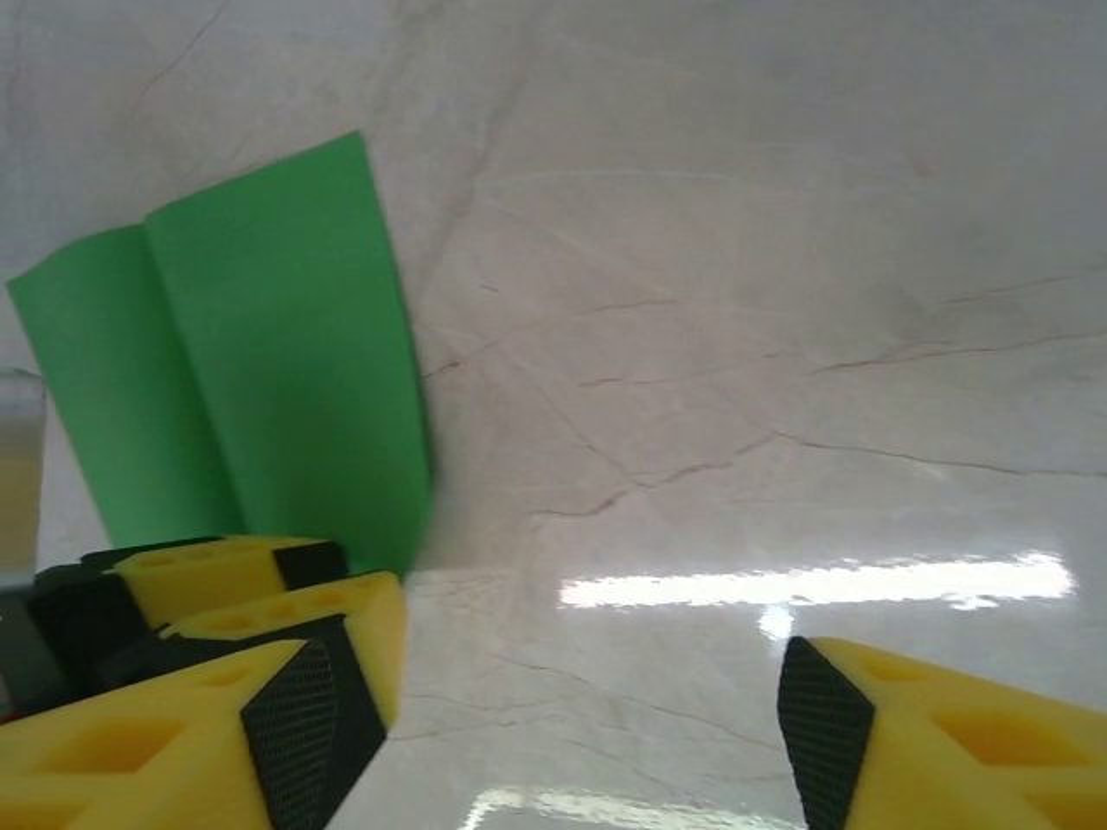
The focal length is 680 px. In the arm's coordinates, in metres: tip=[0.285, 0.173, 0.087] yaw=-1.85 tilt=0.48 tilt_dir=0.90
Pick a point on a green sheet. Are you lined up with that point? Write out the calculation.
Green sheet: at (220, 341)
Going straight down, the gripper lands at: (695, 483)
Gap right in the picture ≈ -0.157 m
Gap up in the picture ≈ 0.024 m
Picture right, in the arm's axes = (cos(yaw), sin(yaw)) = (cos(-1.85), sin(-1.85)) = (-0.276, -0.961)
Picture up, in the arm's axes = (-sin(yaw), cos(yaw)) = (0.961, -0.276)
Move = gap right * picture right + gap up * picture up = -0.157 * (-0.276, -0.961) + 0.024 * (0.961, -0.276) = (0.066, 0.144) m
Target = tip + move = (0.285, 0.173) + (0.066, 0.144) = (0.351, 0.317) m
Distance to move = sqrt(0.066^2 + 0.144^2) = 0.158 m
Lined up (within 0.02 m)? 0.158 >= 0.02, so no
